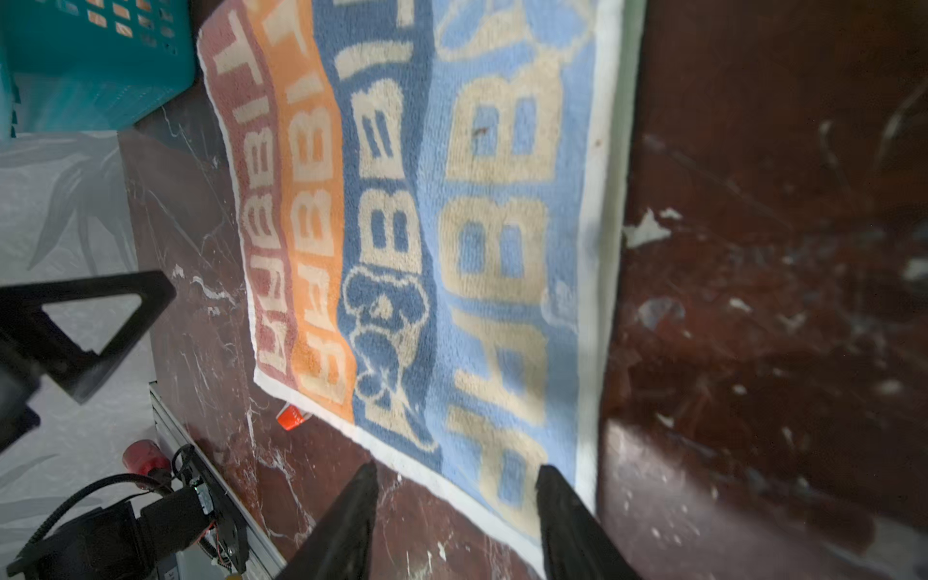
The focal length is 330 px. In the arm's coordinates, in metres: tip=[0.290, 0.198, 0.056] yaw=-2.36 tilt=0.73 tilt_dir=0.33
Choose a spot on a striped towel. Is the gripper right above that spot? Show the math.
Striped towel: pixel (413, 122)
Going straight down, the gripper lands at: (513, 417)
Error right in the picture ≈ -0.044 m
Error up in the picture ≈ 0.106 m
Picture right, in the arm's axes = (cos(yaw), sin(yaw)) = (cos(-2.36), sin(-2.36)) = (-0.710, -0.704)
Picture up, in the arm's axes = (-sin(yaw), cos(yaw)) = (0.704, -0.710)
Move = error right * picture right + error up * picture up = -0.044 * (-0.710, -0.704) + 0.106 * (0.704, -0.710) = (0.106, -0.044) m
Goal = tip + move = (0.290, 0.198) + (0.106, -0.044) = (0.396, 0.154) m
Length of the move = sqrt(0.106^2 + (-0.044)^2) = 0.115 m
Lined up (within 0.02 m)? 0.115 >= 0.02, so no
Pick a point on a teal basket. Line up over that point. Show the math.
Teal basket: pixel (98, 63)
Going straight down, the gripper lands at: (513, 417)
Error right in the picture ≈ -0.287 m
Error up in the picture ≈ 0.172 m
Picture right, in the arm's axes = (cos(yaw), sin(yaw)) = (cos(-2.36), sin(-2.36)) = (-0.710, -0.704)
Picture up, in the arm's axes = (-sin(yaw), cos(yaw)) = (0.704, -0.710)
Move = error right * picture right + error up * picture up = -0.287 * (-0.710, -0.704) + 0.172 * (0.704, -0.710) = (0.325, 0.080) m
Goal = tip + move = (0.290, 0.198) + (0.325, 0.080) = (0.615, 0.278) m
Length of the move = sqrt(0.325^2 + 0.080^2) = 0.335 m
Already lined up (within 0.02 m)? 0.335 >= 0.02, so no
